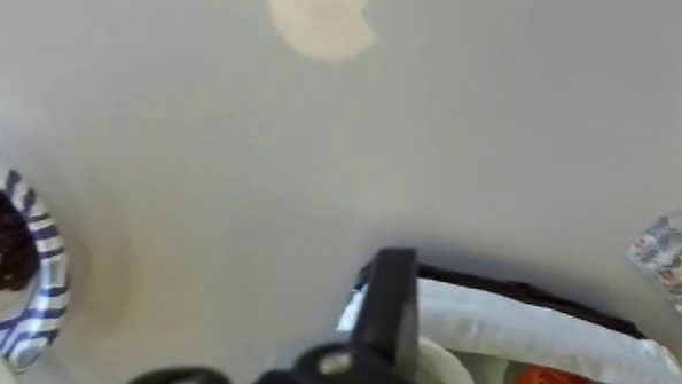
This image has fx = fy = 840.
Operator: between the surface at (289,382) and the surface at (453,42) which is further from camera
Robot: surface at (453,42)
Operator: Depth to the surface at (193,173), please. Answer in millimetres.
Robot: 461
Operator: Range to the surface at (0,193) in millimetres?
Robot: 464
Operator: which is nearer, the surface at (515,197) or the surface at (582,357)
Robot: surface at (582,357)
Operator: What is the distance between the camera and the surface at (524,217) in millimetres?
Robot: 452
